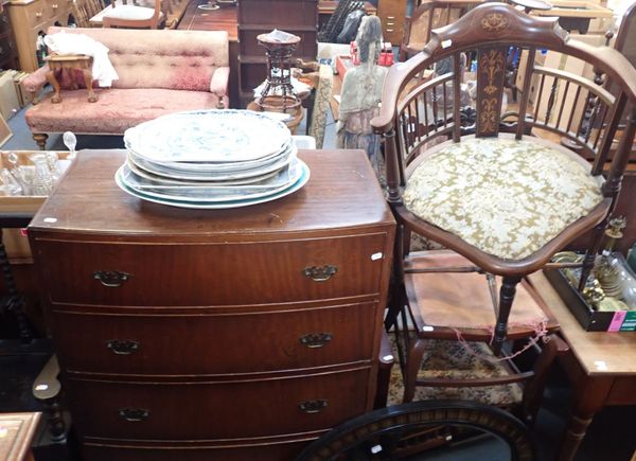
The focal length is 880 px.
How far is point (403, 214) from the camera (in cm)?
233.0
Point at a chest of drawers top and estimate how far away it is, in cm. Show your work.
Position in the image: (271, 220)
Opposite edges: (36, 214), (383, 201)
Size in the image = √((383 - 36)² + (214 - 201)²) = 347 px
Physical size ≈ 82.7 cm
Distance from the camera = focal length × physical size / size in the image = 880 × 82.7 / 347 = 209.7 cm
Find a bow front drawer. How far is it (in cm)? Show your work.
Position in the image: (212, 271)
Opposite edges: (43, 275), (381, 268)
Size in the image = √((381 - 43)² + (275 - 268)²) = 338 px
Physical size ≈ 80.1 cm
Distance from the camera = focal length × physical size / size in the image = 880 × 80.1 / 338 = 208.5 cm
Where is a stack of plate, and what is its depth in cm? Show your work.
Position in the image: (212, 159)
Opposite edges: (117, 172), (299, 159)
Size in the image = √((299 - 117)² + (172 - 159)²) = 182 px
Physical size ≈ 43.8 cm
Distance from the camera = focal length × physical size / size in the image = 880 × 43.8 / 182 = 211.8 cm
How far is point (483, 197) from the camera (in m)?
2.288
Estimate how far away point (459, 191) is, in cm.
230.7
